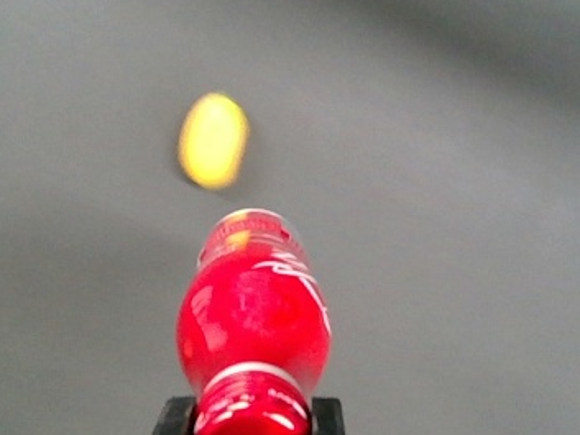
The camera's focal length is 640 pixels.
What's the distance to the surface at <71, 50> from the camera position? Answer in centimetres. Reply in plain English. The distance from the camera to the surface at <71, 50> is 58.6 cm.
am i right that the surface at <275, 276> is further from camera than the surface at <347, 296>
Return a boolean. false
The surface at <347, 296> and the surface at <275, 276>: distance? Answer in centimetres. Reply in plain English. The direct distance between the surface at <347, 296> and the surface at <275, 276> works out to 46.1 cm.
